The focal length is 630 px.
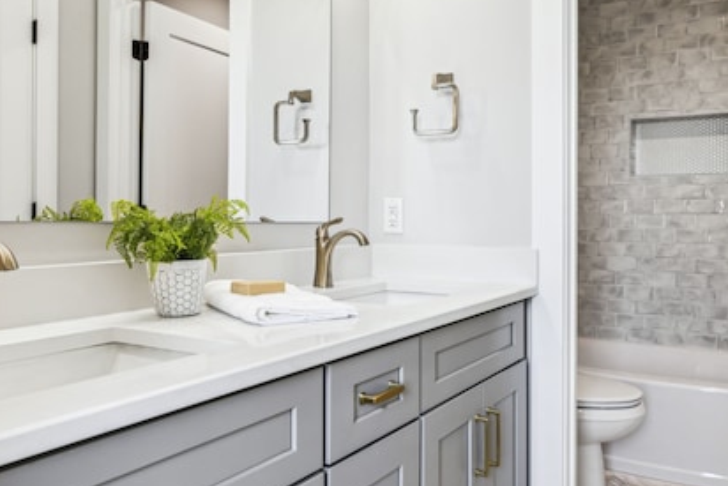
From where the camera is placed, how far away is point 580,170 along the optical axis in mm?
3651

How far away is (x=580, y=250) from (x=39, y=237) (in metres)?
3.08

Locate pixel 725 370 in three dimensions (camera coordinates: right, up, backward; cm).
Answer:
(190, -67, -321)

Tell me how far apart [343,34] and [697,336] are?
258 cm

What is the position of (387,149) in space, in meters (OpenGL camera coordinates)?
(0.08, 0.32, -2.13)

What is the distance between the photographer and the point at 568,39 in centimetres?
180

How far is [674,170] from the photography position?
134 inches

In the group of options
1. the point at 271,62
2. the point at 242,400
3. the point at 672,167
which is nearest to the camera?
the point at 242,400

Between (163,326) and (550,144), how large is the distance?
1184 mm

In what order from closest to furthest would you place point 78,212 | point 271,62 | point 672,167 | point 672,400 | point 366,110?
point 78,212 < point 271,62 < point 366,110 < point 672,400 < point 672,167

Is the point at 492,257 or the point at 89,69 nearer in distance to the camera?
the point at 89,69

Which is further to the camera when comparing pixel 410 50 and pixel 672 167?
pixel 672 167

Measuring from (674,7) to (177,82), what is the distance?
2948 millimetres

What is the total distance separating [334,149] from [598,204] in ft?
7.10

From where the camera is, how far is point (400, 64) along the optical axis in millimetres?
2099

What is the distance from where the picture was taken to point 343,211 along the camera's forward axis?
81.3 inches

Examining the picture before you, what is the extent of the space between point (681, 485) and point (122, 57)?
9.03ft

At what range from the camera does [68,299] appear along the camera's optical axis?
49.9 inches

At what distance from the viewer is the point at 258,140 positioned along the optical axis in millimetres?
1763

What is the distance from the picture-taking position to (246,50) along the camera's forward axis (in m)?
1.70

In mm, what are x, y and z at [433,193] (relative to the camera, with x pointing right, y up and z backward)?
(230, 162, -2034)

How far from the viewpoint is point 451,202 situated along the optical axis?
2.00m

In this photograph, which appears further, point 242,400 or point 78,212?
point 78,212
